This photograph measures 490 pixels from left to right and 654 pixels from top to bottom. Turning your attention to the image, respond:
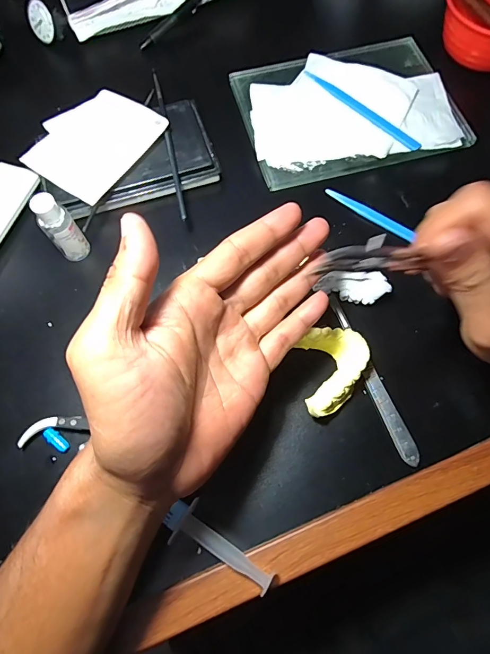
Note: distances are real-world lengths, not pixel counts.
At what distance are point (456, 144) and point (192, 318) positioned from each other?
0.31 m

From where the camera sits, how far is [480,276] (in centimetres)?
17.7

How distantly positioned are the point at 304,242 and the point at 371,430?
5.57 inches

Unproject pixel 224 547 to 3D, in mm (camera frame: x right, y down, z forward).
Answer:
(-13, 134, 230)

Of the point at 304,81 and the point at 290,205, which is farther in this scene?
the point at 304,81

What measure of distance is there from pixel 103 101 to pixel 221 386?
12.33 inches

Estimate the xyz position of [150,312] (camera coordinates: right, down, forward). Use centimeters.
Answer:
(-4.4, -0.7, 17.7)

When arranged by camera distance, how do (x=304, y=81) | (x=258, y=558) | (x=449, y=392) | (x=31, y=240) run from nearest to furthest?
(x=258, y=558) → (x=449, y=392) → (x=31, y=240) → (x=304, y=81)

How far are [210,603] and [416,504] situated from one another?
14.4 centimetres

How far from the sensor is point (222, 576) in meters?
0.23

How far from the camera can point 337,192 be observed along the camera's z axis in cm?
33.9

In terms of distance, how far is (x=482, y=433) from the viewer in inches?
10.48

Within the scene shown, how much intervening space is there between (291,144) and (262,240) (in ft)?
0.62

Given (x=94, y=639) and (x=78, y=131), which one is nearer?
(x=94, y=639)

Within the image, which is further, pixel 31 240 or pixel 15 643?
pixel 31 240

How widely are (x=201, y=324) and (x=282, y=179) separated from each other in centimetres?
20.9

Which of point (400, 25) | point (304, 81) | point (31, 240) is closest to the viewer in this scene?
point (31, 240)

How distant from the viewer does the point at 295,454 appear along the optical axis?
0.26 meters

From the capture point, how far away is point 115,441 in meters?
0.15

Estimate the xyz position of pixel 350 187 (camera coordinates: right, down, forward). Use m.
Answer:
(0.096, -0.127, 0.345)

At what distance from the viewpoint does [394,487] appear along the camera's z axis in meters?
0.25

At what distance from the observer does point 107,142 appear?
1.096 feet

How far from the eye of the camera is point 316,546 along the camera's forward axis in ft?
0.78
